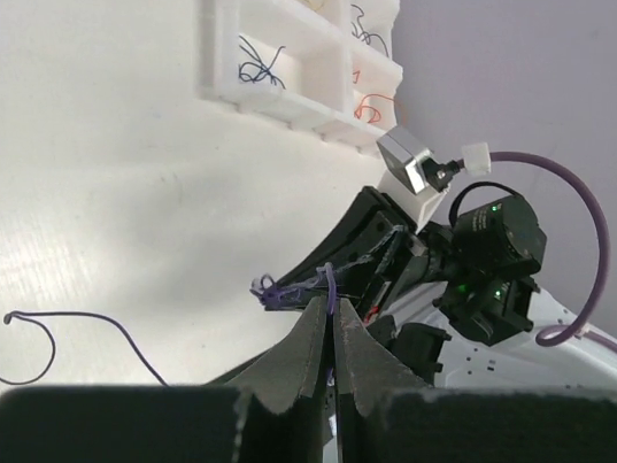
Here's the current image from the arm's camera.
So how far away from us is the little snarl located at (267, 292) in this picture?
1: 50.5 centimeters 2: 25.5 centimeters 3: 18.2 centimeters 4: 35.9 centimeters
Answer:
4
From where this photo was taken, how far away is pixel (124, 260)?
1: 22.6 centimeters 2: 45.9 centimeters
Answer:
2
need distance the little snarl located at (267, 292) to pixel (526, 376)
1: 57.7 centimeters 2: 92.1 centimeters 3: 146.9 centimeters 4: 36.2 centimeters
Answer:
4
Measure how much further back pixel (427, 379) is relative to pixel (117, 262).
1: 11.9 centimeters 2: 5.7 centimeters 3: 2.7 centimeters
Answer:
1
